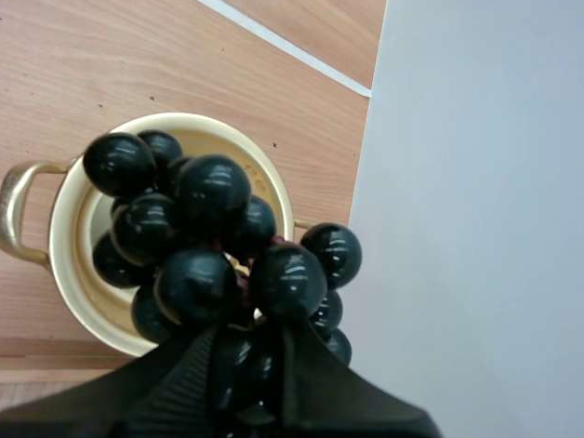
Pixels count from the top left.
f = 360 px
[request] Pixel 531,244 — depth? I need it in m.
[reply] 0.258 metres
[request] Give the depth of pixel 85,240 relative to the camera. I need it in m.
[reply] 0.213 metres
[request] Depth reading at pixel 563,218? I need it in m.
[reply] 0.246 metres
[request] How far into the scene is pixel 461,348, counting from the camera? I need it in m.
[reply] 0.281 metres
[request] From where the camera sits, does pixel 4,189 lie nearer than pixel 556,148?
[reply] Yes
